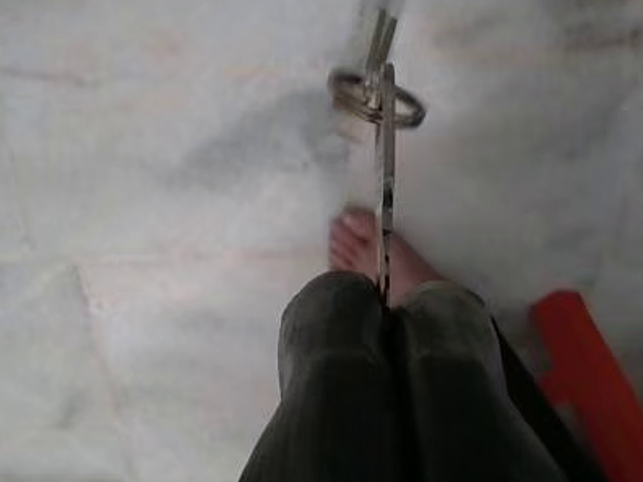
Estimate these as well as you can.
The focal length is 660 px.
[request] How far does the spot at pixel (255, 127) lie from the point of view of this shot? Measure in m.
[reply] 0.637 metres.
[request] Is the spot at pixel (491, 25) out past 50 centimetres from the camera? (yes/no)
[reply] Yes.
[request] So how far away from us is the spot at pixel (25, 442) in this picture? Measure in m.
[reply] 0.777 metres.
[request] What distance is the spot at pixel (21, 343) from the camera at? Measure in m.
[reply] 0.724 metres.
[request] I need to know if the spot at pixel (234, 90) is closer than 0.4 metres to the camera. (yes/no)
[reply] No.
